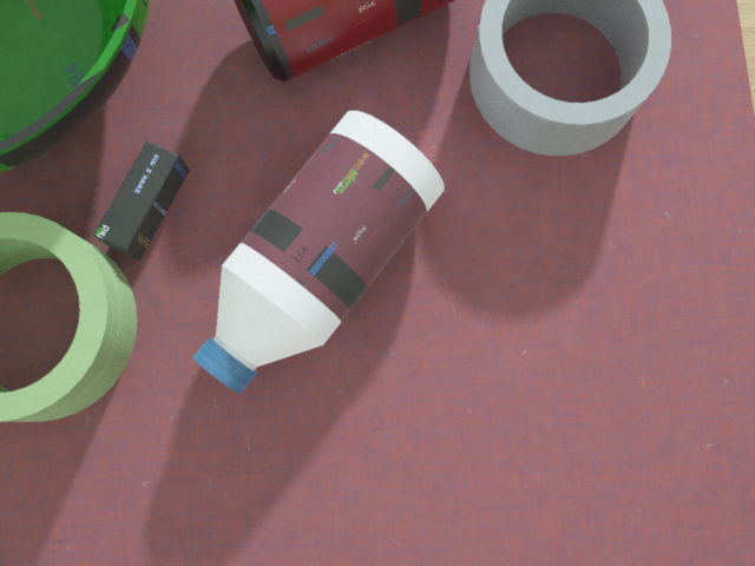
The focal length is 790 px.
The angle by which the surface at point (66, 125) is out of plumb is 10°.
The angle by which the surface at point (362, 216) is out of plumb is 66°.
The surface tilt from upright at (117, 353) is 0°.
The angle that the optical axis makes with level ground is 80°.
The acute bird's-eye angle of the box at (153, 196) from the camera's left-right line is 64°.
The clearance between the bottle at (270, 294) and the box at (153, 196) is 5.2cm.
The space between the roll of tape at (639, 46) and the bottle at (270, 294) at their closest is 5.5cm.
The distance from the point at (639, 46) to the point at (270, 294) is 23.7cm.
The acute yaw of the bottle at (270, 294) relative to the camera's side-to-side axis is 52°.
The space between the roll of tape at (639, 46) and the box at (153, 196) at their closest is 16.6cm.
